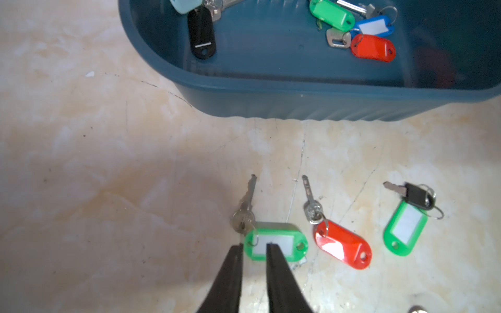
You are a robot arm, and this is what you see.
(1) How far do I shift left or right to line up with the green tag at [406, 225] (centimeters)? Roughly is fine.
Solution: 13 to the right
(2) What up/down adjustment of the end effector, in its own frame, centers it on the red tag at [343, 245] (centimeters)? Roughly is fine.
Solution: 3 down
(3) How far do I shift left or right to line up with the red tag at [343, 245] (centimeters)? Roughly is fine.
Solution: 7 to the right
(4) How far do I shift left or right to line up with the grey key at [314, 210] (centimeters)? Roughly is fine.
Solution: 5 to the right
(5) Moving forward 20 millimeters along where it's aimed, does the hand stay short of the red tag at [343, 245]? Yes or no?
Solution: Yes.
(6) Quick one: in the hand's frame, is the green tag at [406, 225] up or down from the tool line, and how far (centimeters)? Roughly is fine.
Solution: 3 down
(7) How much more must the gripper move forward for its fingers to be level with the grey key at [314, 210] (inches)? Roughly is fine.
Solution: 2
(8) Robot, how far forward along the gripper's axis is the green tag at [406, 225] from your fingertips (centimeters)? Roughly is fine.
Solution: 4
